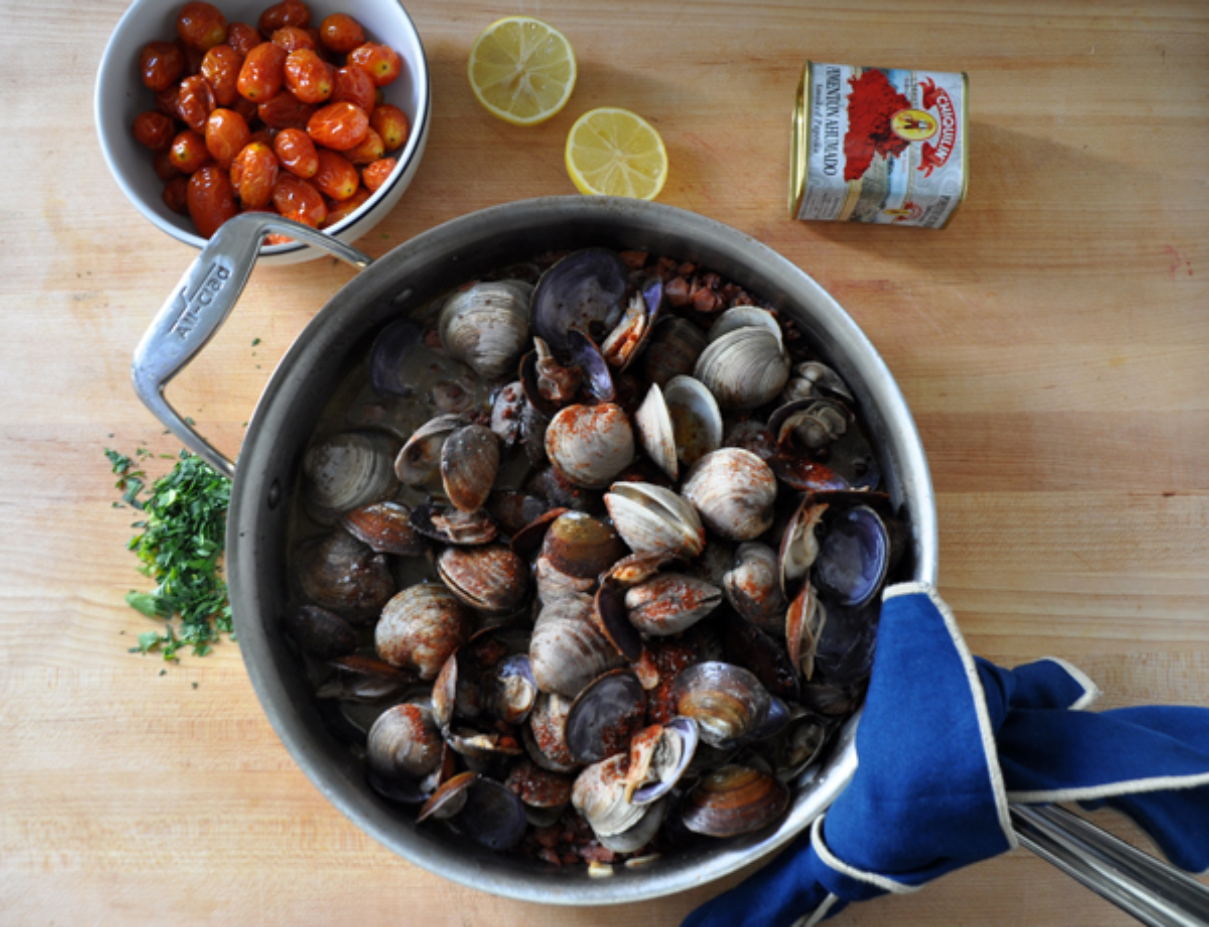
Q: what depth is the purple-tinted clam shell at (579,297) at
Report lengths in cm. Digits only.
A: 52.7
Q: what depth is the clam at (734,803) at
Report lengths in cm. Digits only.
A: 47.5
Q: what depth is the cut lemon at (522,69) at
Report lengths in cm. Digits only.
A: 57.1
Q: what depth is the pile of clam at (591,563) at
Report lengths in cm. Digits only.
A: 49.3
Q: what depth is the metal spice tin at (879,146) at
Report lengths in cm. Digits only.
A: 53.9
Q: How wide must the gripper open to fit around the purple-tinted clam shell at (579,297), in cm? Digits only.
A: 5.5
